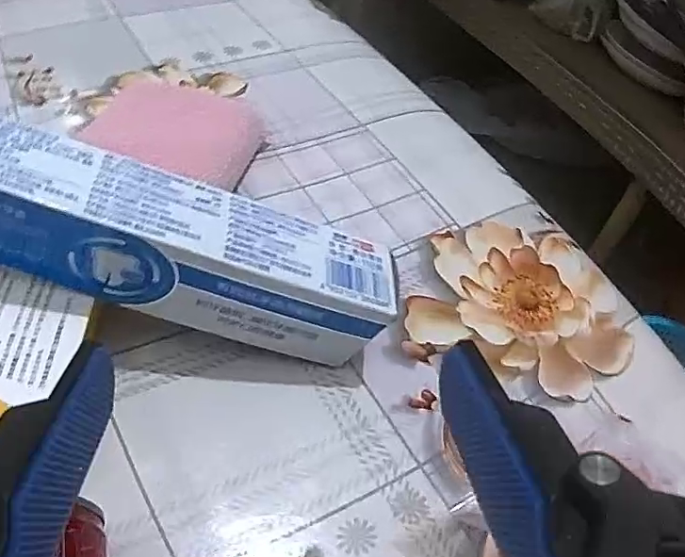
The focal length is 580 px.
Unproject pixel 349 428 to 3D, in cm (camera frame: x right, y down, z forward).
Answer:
(0.3, 5.9, 22.5)

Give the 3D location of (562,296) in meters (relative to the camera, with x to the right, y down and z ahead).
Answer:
(0.116, 0.011, 0.291)

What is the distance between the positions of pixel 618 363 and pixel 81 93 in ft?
1.137

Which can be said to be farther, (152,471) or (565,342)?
(565,342)

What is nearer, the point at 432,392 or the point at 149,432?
the point at 149,432

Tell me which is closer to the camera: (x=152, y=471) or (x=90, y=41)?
(x=152, y=471)

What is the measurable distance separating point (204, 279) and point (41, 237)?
0.057m

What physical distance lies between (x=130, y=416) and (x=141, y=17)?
0.331 metres

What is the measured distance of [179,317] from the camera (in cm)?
21.1

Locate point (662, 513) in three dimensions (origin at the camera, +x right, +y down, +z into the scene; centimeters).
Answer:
(5.0, 3.7, 7.4)

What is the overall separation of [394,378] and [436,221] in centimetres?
10.2

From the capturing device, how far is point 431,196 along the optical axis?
0.321 m

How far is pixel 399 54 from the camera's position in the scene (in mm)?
1158

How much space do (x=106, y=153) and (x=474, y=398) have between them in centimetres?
14.5

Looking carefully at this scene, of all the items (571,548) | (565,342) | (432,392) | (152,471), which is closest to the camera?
(571,548)

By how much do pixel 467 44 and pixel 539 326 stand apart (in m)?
1.103

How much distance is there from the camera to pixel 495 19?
0.817m

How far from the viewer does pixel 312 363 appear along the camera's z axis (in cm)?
24.0

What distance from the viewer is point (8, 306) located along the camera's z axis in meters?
0.188

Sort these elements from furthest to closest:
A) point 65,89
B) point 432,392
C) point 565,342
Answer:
point 65,89, point 565,342, point 432,392

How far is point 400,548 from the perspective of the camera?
19.7 cm

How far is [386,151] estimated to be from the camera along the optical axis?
0.341 meters

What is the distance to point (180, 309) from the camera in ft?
0.675
